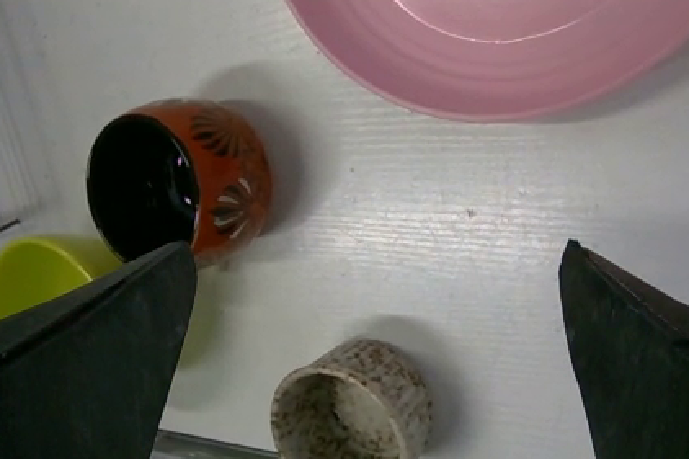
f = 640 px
### how much distance between gripper fingers and the red-orange mug at pixel column 157, row 200
Approximately 8.4 inches.

### The probably grey-beige cup at pixel column 348, row 412 — how far ahead of the fingertips along the approach axis?
Close to 1.4 inches.

### Left/right offset of the probably grey-beige cup at pixel column 348, row 412 with respect to the end effector?
Approximately 0.8 inches left.

